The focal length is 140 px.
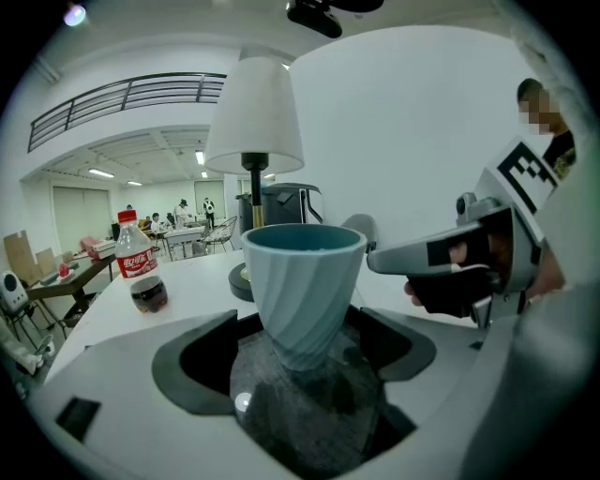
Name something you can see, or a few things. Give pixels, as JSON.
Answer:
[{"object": "cup", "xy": [302, 292]}]

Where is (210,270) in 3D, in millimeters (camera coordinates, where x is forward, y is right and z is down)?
(317, -227, 72)

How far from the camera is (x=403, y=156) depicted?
2.934ft

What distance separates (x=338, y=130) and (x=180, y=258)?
10.986 feet

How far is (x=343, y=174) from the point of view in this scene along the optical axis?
55.20 inches

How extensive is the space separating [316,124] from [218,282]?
6.921 feet

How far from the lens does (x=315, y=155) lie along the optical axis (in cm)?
167.9

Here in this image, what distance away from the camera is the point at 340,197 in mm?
1484

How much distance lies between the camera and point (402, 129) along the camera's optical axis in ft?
2.728

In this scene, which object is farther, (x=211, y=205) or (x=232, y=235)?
(x=211, y=205)

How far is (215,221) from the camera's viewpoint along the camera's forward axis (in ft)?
19.543

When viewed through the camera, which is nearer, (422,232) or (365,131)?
(422,232)

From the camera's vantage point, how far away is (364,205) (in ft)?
4.189

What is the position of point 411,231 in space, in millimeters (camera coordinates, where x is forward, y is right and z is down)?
(969, 877, -87)

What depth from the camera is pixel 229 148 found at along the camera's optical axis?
12.9cm

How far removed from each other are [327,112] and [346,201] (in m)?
1.173

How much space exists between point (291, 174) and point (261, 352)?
93.56 inches

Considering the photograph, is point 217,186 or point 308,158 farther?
point 217,186
